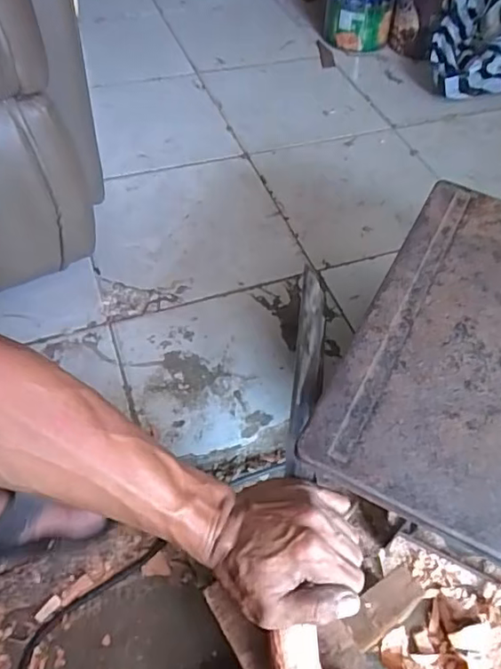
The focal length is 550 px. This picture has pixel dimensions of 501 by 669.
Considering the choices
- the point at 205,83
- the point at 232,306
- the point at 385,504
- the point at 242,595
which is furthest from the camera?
the point at 205,83

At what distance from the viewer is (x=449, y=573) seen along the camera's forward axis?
1.791 feet

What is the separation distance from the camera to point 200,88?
106.3cm

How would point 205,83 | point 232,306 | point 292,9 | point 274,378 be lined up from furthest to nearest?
1. point 292,9
2. point 205,83
3. point 232,306
4. point 274,378

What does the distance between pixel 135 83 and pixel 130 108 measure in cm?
6.8

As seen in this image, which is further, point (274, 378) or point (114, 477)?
point (274, 378)

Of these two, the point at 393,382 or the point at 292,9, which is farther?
the point at 292,9

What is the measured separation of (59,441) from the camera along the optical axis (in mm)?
357

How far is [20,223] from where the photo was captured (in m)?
0.60

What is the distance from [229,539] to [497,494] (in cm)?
18.9

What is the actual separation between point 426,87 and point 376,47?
0.21 meters

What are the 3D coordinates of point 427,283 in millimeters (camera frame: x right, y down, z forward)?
(152, -43, 457)

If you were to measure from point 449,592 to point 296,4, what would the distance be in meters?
1.35

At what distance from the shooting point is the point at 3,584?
54.7cm

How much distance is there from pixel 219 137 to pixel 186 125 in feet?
0.24

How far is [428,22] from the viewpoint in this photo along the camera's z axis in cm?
112.6

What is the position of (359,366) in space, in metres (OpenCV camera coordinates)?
(0.083, 0.024, 0.409)

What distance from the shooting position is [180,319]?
724 mm

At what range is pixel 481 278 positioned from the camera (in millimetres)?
458

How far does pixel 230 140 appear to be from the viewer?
0.97m

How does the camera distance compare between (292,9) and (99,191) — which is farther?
(292,9)

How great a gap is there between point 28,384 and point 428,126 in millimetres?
944

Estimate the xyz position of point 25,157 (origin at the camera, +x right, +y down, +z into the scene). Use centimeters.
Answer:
(-21.7, -17.2, 54.1)
